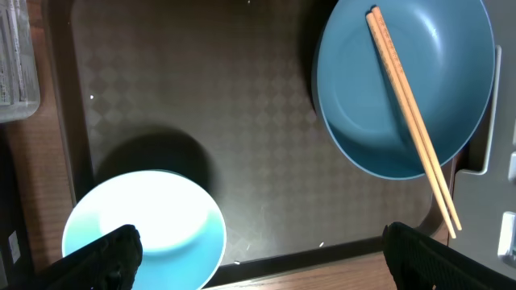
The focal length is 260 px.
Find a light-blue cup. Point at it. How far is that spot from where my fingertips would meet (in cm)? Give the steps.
Where the fingertips would meet: pixel (257, 238), depth ≈ 9.5 cm
Light-blue cup: pixel (151, 200), depth ≈ 24.0 cm
Forward = object depth - fingertip depth = 24.0 - 9.5 = 14.5 cm
Right of the fingertips ≈ -9.9 cm
Down from the fingertips ≈ 1.7 cm
Straight-line distance = √(forward² + right² + down²) = √(14.5² + (-9.9)² + 1.7²) = 17.6 cm
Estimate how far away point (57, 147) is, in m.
0.22
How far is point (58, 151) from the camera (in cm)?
21.8
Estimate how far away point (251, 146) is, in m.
0.26
